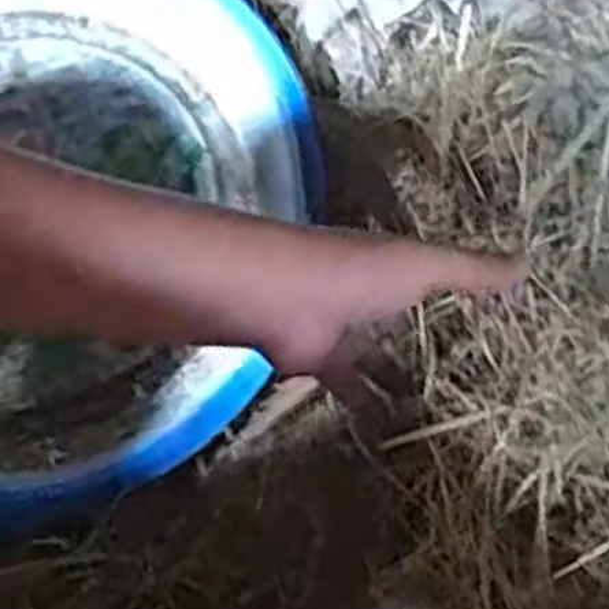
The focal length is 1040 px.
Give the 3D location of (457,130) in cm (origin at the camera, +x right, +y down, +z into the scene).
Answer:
(10.0, -11.3, 66.8)

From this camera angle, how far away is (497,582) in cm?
55.6

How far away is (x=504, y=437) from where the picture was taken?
0.566 meters

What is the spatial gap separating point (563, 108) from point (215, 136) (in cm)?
24.0

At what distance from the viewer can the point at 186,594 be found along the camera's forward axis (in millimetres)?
640

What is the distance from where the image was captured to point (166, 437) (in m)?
0.656

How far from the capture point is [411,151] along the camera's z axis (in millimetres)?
671

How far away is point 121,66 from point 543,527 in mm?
417

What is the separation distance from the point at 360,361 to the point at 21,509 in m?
0.225

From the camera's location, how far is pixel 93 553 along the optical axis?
0.644m

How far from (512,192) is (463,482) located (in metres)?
0.190

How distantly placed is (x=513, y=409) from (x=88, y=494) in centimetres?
25.9

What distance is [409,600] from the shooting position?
0.621 m

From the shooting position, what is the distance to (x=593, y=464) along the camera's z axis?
1.809 feet

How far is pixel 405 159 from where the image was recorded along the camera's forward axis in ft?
2.210

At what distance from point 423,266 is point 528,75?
0.247m

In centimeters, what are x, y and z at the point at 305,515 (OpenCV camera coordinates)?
(0.3, 12.5, 64.5)

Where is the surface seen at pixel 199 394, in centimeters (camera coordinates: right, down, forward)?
(-6.3, 5.5, 66.9)
